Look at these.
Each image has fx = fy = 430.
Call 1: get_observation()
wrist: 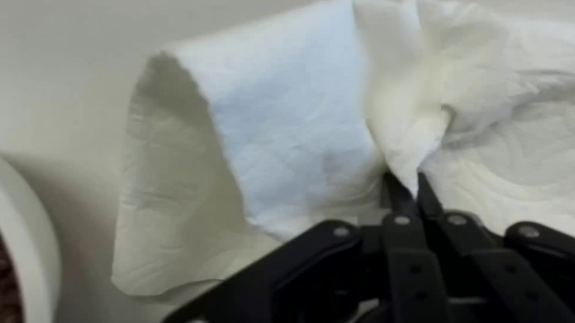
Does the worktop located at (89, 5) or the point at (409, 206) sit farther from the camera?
The worktop located at (89, 5)
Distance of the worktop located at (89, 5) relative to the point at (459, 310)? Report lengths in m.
0.17 m
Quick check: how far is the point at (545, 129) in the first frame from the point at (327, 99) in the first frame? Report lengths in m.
0.08 m
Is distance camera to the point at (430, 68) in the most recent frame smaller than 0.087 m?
No
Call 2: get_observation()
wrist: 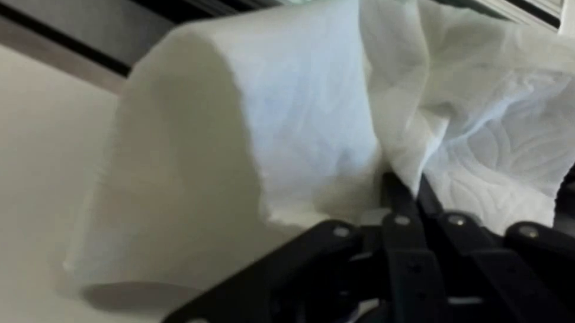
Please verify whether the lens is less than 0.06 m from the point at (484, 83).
No
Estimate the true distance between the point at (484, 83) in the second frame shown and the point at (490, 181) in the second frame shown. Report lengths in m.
0.04 m
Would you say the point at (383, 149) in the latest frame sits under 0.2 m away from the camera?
Yes
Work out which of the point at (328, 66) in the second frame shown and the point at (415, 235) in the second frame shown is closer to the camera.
The point at (415, 235) in the second frame shown
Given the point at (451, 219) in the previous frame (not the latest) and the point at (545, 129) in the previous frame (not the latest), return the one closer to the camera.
The point at (451, 219) in the previous frame (not the latest)
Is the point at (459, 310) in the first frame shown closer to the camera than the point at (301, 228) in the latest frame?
Yes
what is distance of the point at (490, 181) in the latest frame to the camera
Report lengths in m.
0.16 m
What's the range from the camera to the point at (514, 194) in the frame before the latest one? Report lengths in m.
0.16 m
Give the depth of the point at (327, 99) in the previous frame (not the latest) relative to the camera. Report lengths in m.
0.15 m
